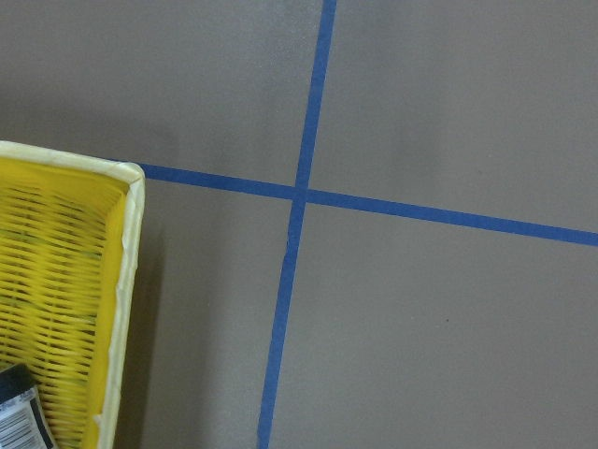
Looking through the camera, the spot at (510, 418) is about 0.34 m away.
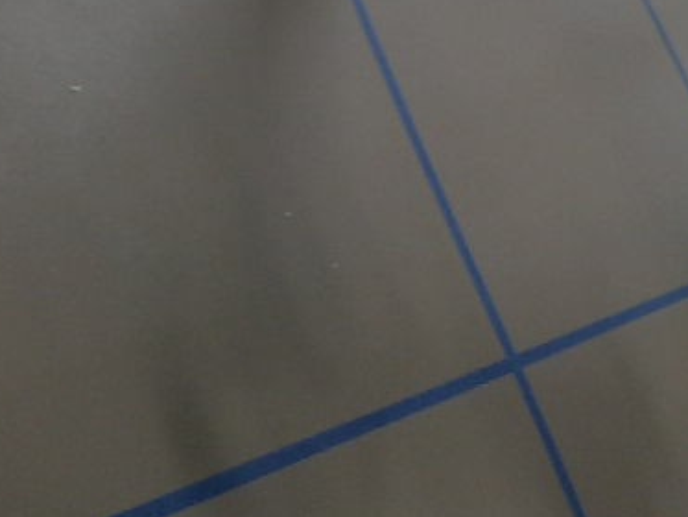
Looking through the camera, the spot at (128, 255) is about 0.46 m away.
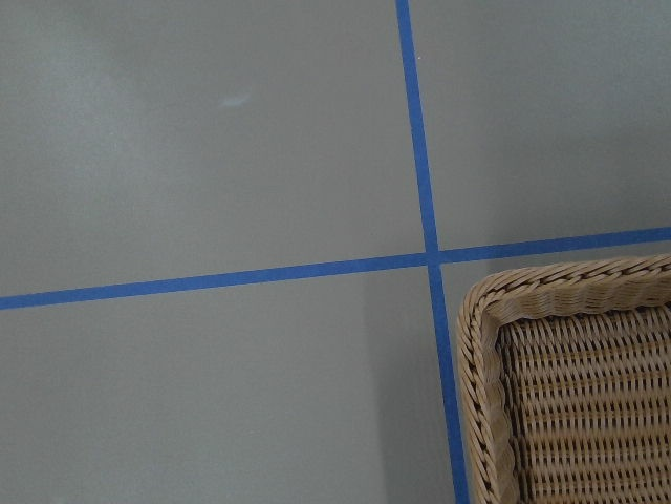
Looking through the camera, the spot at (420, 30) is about 0.39 m away.
